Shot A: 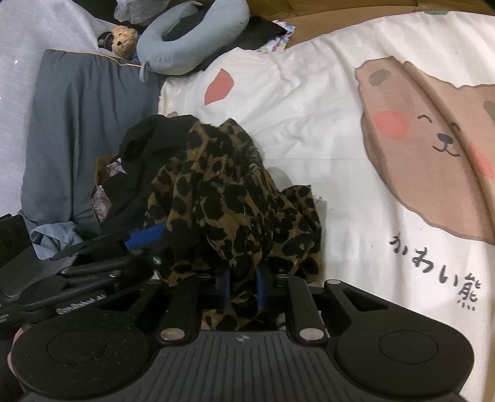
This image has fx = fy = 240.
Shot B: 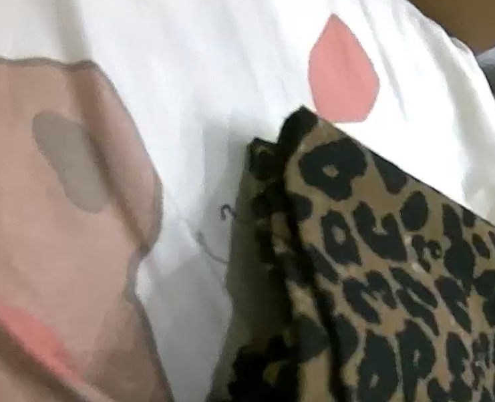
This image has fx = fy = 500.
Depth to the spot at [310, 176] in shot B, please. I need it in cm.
15.5 centimetres.
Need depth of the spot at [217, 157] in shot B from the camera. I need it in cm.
17.1 centimetres, roughly.
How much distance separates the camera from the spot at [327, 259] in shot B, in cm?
Close to 14.1 centimetres.
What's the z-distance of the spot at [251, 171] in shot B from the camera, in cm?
Close to 17.6 centimetres.
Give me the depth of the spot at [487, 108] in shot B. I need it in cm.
Approximately 30.2 centimetres.
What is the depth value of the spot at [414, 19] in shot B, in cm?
It's roughly 30.3 centimetres from the lens.
